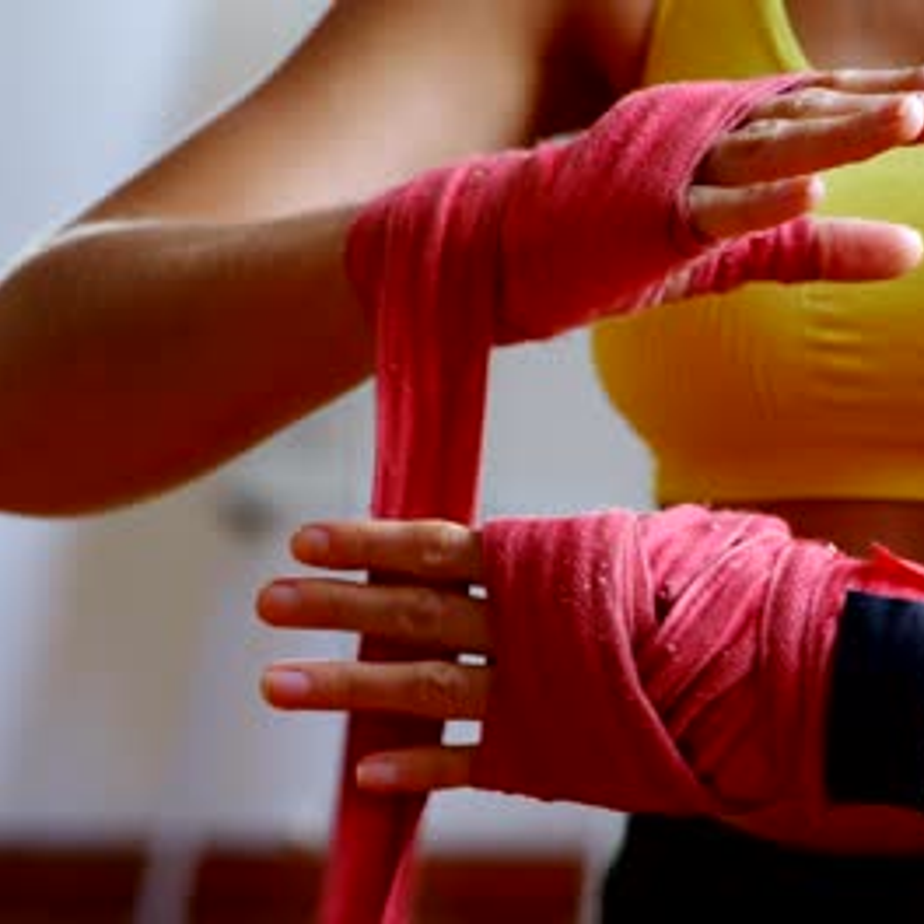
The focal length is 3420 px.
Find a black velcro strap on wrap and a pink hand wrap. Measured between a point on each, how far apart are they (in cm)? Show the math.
Black velcro strap on wrap: at (887, 701), depth: about 105.7 cm
Pink hand wrap: at (684, 663), depth: about 106.9 cm
Gap in the image plane: about 6.3 cm
Depth gap = 106.9 - 105.7 = 1.2 cm
Straight-line distance = sqrt(gap in the image plane^2 + depth gap^2) = sqrt(6.3^2 + 1.2^2) = 6.4 cm
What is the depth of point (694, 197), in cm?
110.5
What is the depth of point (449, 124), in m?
1.38
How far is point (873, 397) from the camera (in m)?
1.26
